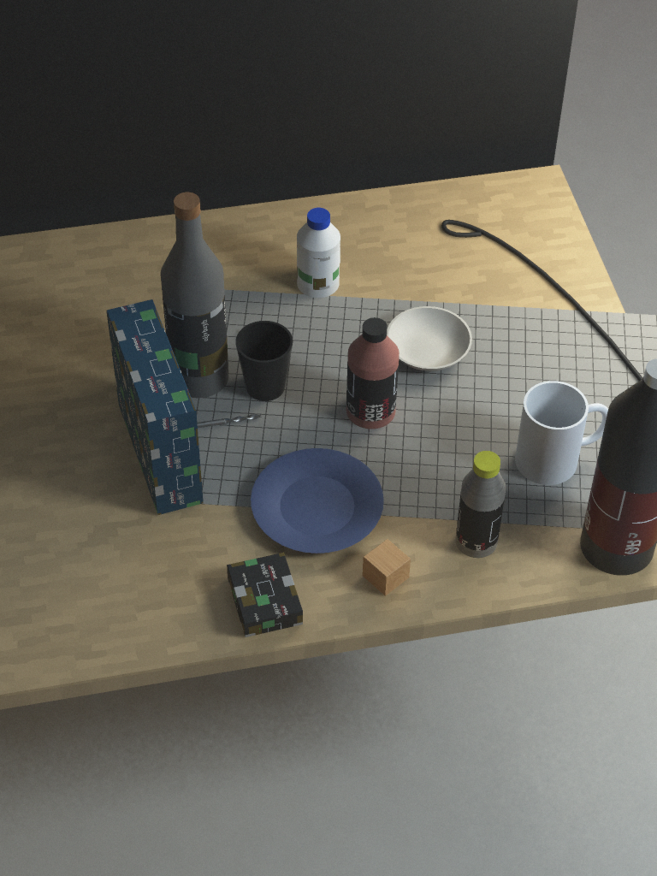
Which is closer to where the photo was taken from, the surface at (611, 422) or the bowl at pixel (430, 338)?
Measured from the camera, the closer of the surface at (611, 422) and the bowl at pixel (430, 338) is the surface at (611, 422).
How far is the surface at (180, 82) from me, looking through this camera? In metres, please.
Measured from the camera, the surface at (180, 82) is 2.22 m away.
Estimate how far from the lens the bottle at pixel (195, 304) is. In metres, please.
In camera coordinates, the bottle at pixel (195, 304) has a depth of 1.97 m.
In three-dimensional space, how far apart are the surface at (565, 613) and the bottle at pixel (195, 304)? In metres, please.
The segment joining the surface at (565, 613) and the bottle at pixel (195, 304) has a length of 0.57 m.
Depth to the surface at (565, 613), please. In metres, please.
The scene depth at the surface at (565, 613) is 1.93 m.
What's the distance from my viewpoint to the surface at (221, 377)? In metres, please.
The depth of the surface at (221, 377) is 2.10 m.
does the surface at (511, 606) sit further than 0.85 m away from the lens
Yes.
